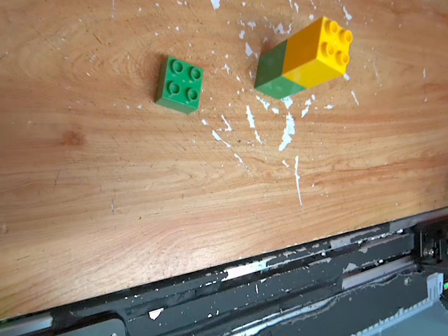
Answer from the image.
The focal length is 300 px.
Query: If I put my fingers on the right side of the green brick at (181, 77), from the camera's view, are they between the green brick at (181, 77) and the yellow brick at (317, 48)?
A: no
B: yes
Result: B
Query: Suppose two copies of the yellow brick at (317, 48) slid sideways at the same speed in opposite directions. Which way, left or right, is the one that exits the photo last going?
A: right
B: left
Result: B
